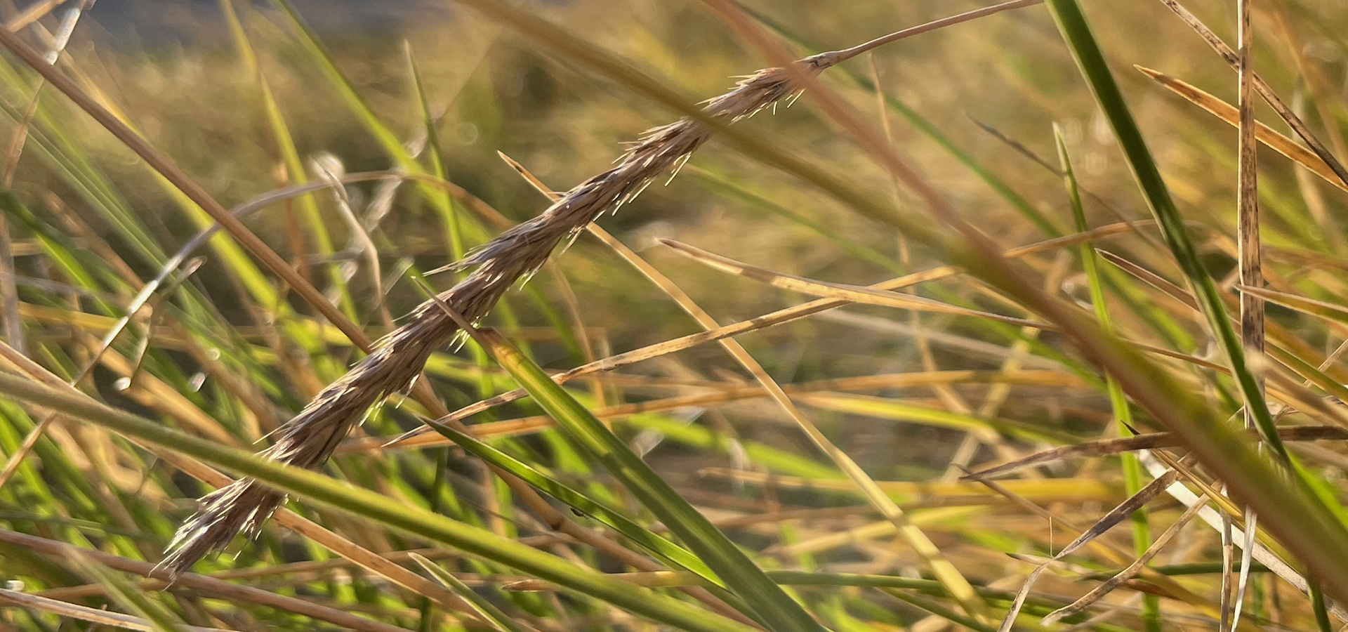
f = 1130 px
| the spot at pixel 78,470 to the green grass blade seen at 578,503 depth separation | 7.3 cm |
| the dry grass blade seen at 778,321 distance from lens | 16.6 cm |
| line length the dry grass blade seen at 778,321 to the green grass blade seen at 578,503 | 3.9 cm |
